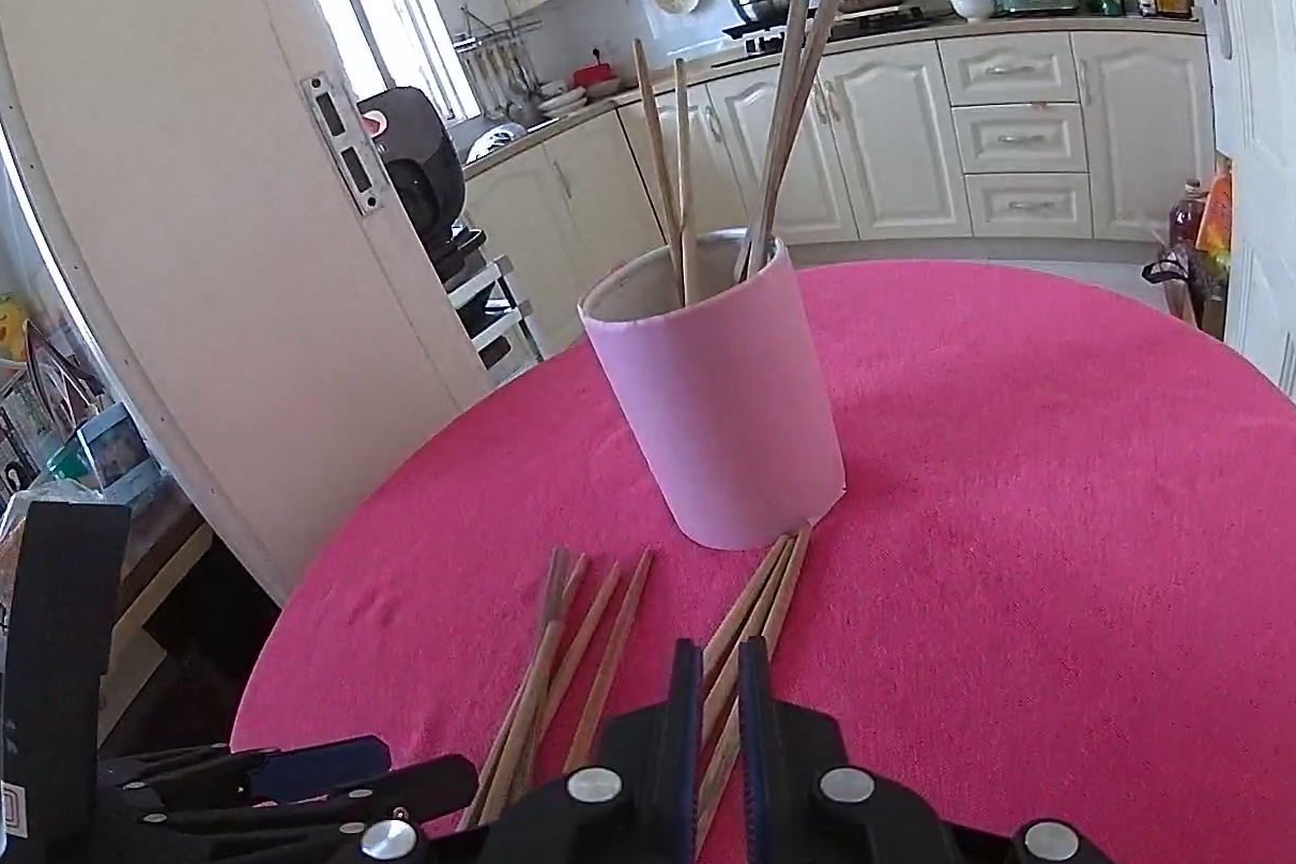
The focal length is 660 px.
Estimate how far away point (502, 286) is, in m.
1.055
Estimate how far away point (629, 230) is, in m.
2.393
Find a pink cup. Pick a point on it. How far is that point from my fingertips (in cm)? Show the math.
Where the fingertips would meet: pixel (725, 672), depth ≈ 12.9 cm
Pink cup: pixel (717, 383), depth ≈ 22.5 cm
Forward = object depth − fingertip depth = 22.5 − 12.9 = 9.6 cm
Right of the fingertips ≈ -0.2 cm
Down from the fingertips ≈ -7.3 cm
Straight-line distance = √(forward² + right² + down²) = √(9.6² + (-0.2)² + (-7.3)²) = 12.1 cm
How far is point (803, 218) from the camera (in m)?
2.245
